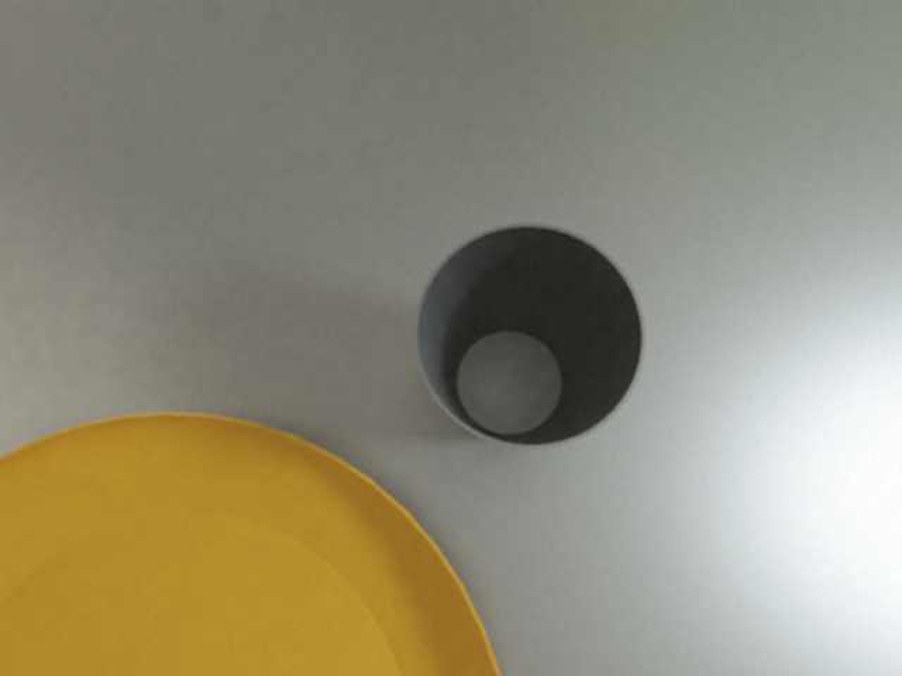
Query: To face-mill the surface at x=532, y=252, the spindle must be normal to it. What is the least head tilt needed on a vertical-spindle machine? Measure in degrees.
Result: 85°
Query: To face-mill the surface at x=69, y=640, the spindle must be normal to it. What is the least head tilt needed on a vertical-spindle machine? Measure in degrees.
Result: 0°
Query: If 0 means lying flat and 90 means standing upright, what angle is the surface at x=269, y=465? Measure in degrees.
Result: 29°
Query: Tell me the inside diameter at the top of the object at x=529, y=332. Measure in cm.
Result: 7.0 cm
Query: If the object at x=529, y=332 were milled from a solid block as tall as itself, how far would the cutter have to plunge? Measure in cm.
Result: 10.2 cm
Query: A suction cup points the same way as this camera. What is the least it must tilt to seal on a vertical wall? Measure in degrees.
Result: 78°
